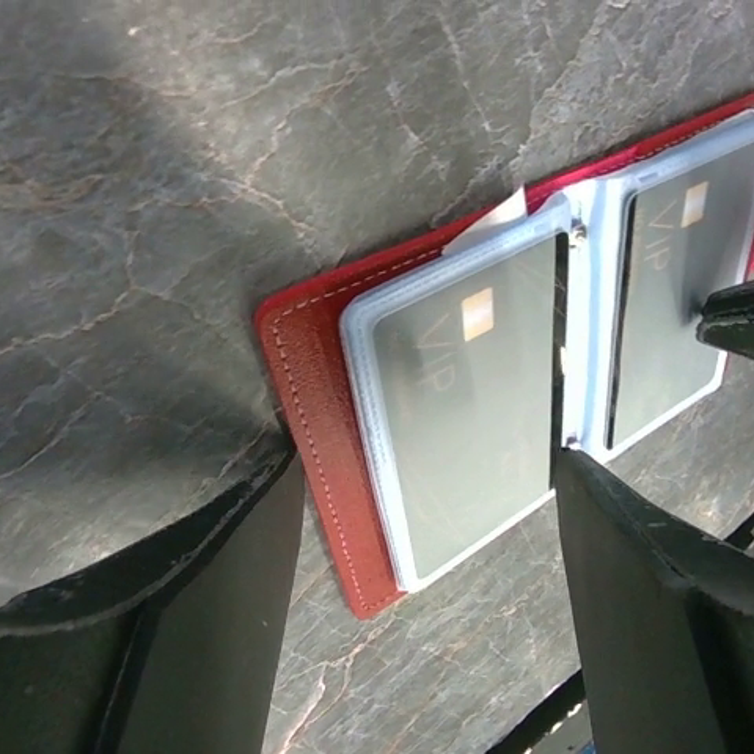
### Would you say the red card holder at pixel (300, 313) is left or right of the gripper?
Left.

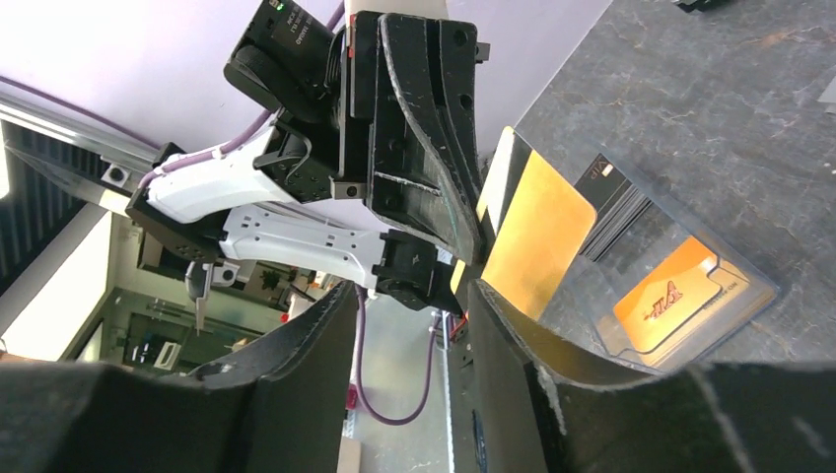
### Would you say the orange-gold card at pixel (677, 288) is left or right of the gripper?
Right.

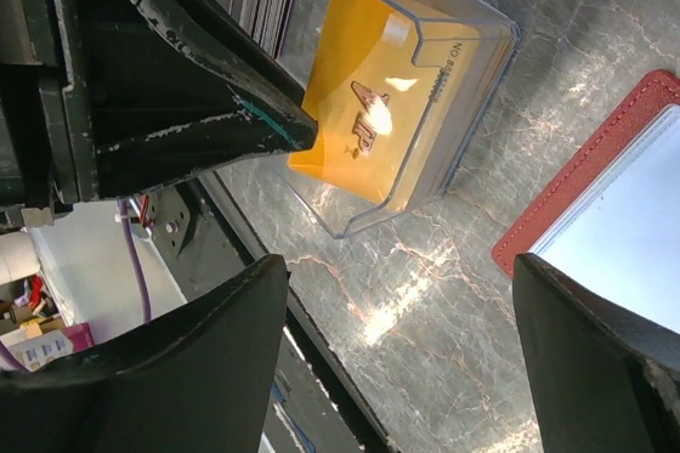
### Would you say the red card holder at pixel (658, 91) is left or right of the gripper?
Right.

